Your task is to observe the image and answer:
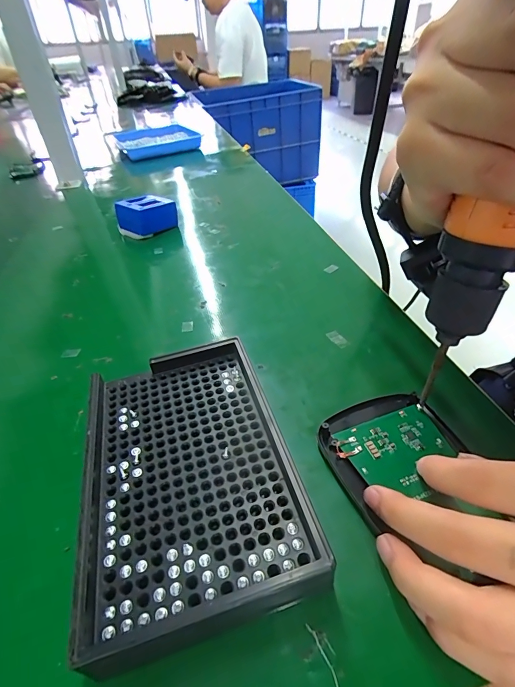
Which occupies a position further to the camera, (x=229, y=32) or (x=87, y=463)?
(x=229, y=32)

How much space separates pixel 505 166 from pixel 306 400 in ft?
0.468

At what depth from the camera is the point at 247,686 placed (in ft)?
0.401

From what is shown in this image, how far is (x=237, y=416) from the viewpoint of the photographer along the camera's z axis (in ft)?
0.626

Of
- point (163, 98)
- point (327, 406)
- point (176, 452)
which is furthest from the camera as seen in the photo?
point (163, 98)

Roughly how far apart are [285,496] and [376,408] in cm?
7.5

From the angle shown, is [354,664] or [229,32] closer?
[354,664]

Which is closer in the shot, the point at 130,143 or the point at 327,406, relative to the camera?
the point at 327,406

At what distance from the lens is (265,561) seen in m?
0.137

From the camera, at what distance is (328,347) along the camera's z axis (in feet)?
0.829

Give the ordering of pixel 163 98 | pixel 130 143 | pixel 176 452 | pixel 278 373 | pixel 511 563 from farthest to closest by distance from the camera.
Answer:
pixel 163 98 → pixel 130 143 → pixel 278 373 → pixel 176 452 → pixel 511 563

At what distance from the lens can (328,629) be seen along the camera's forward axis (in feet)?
0.430

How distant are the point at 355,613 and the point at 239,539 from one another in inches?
1.95

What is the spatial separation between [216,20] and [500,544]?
2.548 metres

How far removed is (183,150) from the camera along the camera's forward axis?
744 millimetres

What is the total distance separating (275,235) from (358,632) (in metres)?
0.347

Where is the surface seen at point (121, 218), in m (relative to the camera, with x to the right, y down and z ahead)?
(-0.159, -0.145, 0.421)

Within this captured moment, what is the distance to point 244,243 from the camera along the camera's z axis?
38.5cm

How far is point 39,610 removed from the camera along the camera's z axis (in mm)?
143

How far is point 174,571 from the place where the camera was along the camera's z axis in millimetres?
137

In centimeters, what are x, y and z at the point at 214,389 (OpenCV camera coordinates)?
(-2.5, 2.6, 20.7)

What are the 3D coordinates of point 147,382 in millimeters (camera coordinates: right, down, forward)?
(-66, 23, 216)

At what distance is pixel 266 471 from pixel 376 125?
189 mm
